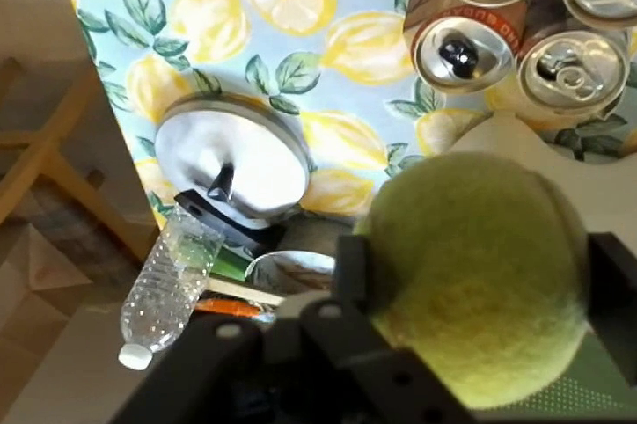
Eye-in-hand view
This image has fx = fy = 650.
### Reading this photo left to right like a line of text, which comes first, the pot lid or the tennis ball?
the pot lid

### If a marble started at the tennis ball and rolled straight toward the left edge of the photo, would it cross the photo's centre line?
yes

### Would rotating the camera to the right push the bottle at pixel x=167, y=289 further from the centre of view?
yes

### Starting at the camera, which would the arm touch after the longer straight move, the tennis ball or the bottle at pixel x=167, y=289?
the bottle

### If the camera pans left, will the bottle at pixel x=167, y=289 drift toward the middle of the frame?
yes

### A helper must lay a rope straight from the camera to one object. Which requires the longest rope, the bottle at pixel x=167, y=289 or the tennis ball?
the bottle

